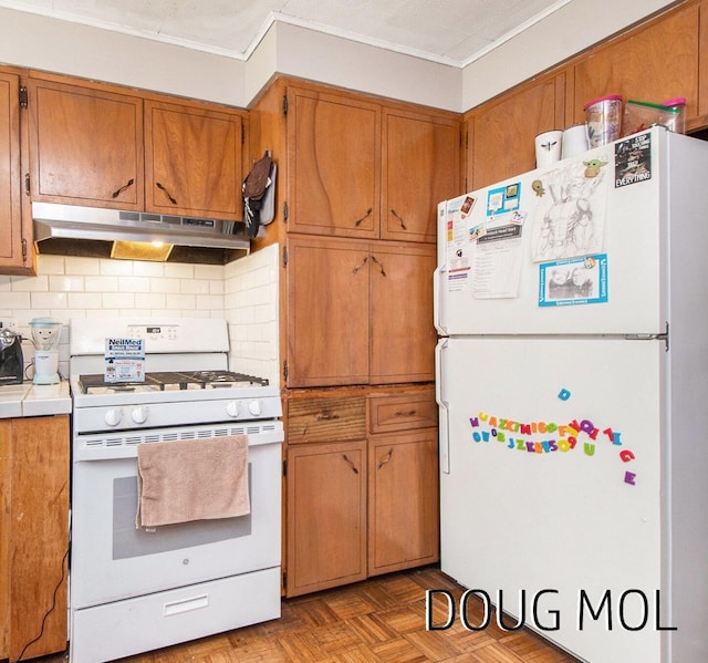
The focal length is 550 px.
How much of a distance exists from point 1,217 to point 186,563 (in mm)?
1559

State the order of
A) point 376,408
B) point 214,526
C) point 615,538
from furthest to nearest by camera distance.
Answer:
point 376,408 → point 214,526 → point 615,538

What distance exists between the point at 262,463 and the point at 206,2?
72.3 inches

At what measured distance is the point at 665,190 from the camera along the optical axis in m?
1.58

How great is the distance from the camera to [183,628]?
2.04 metres

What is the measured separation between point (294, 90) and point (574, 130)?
1.14 m

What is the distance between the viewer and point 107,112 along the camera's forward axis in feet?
7.75

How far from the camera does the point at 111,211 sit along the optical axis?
2.38 metres

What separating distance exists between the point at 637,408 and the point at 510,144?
132 centimetres

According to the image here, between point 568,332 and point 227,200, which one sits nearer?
point 568,332

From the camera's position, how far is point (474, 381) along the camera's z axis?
2311 millimetres

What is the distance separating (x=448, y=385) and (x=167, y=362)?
4.64 feet

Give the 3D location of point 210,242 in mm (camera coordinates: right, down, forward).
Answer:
(-674, -416, 2592)

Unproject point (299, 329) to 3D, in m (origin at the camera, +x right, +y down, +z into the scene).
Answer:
(-0.23, -0.01, 2.34)

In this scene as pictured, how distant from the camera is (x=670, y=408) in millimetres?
1597

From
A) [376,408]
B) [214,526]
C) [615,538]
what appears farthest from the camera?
[376,408]

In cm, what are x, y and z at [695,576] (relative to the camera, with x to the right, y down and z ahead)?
(103, 74, 166)

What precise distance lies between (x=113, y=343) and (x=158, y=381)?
239 millimetres

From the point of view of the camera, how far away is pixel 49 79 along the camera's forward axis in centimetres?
227

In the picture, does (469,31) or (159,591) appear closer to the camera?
(159,591)

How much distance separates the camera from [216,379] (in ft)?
8.02

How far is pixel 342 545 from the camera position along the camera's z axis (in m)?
2.41
